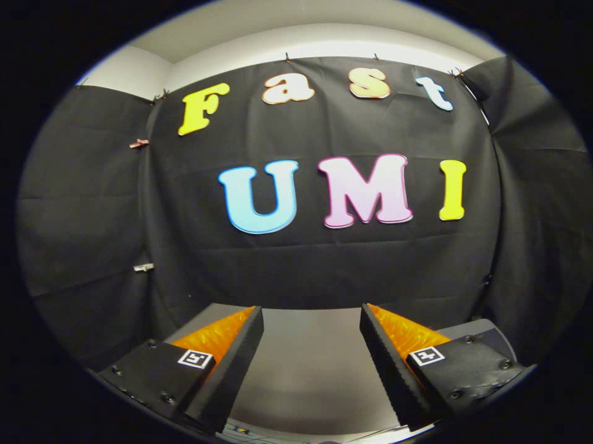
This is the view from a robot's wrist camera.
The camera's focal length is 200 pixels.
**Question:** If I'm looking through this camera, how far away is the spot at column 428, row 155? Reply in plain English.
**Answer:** The depth of the spot at column 428, row 155 is 652 mm.

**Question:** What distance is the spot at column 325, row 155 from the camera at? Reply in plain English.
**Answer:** The camera sees the spot at column 325, row 155 at a depth of 699 mm.

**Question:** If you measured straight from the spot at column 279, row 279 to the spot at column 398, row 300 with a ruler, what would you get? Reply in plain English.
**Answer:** distance from the spot at column 279, row 279 to the spot at column 398, row 300 is roughly 518 mm

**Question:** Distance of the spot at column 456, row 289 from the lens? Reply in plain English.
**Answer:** From the viewpoint of this photo, the spot at column 456, row 289 is 696 mm away.

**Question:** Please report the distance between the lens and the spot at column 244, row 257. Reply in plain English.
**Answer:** In this image, the depth of the spot at column 244, row 257 is roughly 765 mm.

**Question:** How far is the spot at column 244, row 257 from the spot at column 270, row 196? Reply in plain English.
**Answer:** Measured in 3D, the distance from the spot at column 244, row 257 to the spot at column 270, row 196 is 288 mm.

